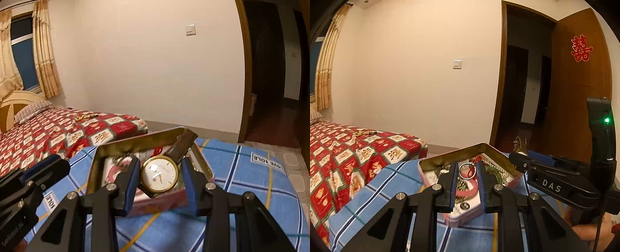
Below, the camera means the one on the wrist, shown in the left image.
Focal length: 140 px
The surface at x=106, y=159 is less than 68 centimetres from camera, true? Answer yes or no. Answer: yes
The gold watch at x=159, y=173 is less than 5 centimetres from camera, true? Answer yes or no. Answer: no
The tin at x=163, y=203 is less than 30 centimetres from camera, true? Answer yes or no. Answer: yes
The blue plaid cloth at x=250, y=177 is less than 30 centimetres from camera, true? Answer yes or no. Answer: yes
The surface at x=216, y=134 is less than 60 centimetres from camera, true? Answer yes or no. Answer: no
